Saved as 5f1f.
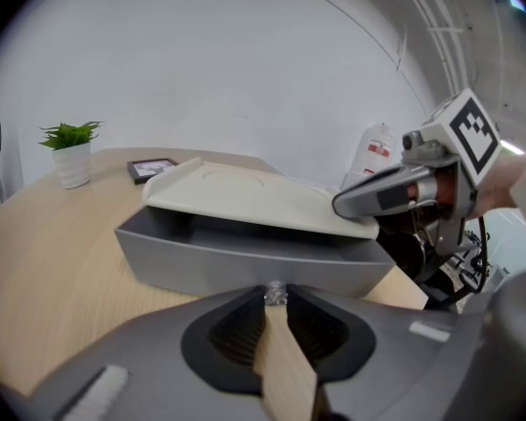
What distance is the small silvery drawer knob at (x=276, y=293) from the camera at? About 100 millimeters.
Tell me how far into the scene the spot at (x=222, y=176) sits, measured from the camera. That's 187 millimeters.
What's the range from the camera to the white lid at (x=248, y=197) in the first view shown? Roughly 147 millimeters.
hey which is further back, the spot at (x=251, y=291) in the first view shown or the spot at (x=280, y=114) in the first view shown The spot at (x=280, y=114) in the first view shown lies farther out.
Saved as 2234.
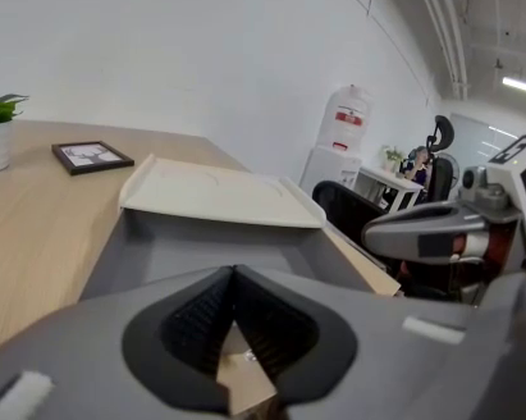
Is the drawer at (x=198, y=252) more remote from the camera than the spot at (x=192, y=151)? no
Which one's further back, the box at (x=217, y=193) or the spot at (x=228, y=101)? The spot at (x=228, y=101), it's more distant.
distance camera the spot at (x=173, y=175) It's about 238 millimeters away.
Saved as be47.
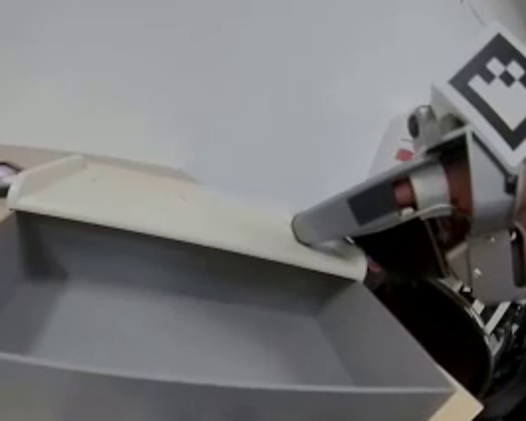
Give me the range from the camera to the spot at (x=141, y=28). 819 millimeters, roughly.
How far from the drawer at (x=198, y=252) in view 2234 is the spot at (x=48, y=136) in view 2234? It comes to 654 millimeters.
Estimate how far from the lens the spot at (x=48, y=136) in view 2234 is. 344 millimeters, roughly.
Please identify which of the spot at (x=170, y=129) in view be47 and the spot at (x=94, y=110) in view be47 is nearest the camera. The spot at (x=94, y=110) in view be47, by the look of it.
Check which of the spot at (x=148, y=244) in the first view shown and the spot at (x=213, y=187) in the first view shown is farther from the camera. The spot at (x=213, y=187) in the first view shown, by depth.
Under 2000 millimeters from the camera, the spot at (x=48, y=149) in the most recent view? yes
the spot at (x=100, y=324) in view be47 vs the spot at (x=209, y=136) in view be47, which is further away That would be the spot at (x=209, y=136) in view be47.
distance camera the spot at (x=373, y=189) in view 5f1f 111 millimeters.
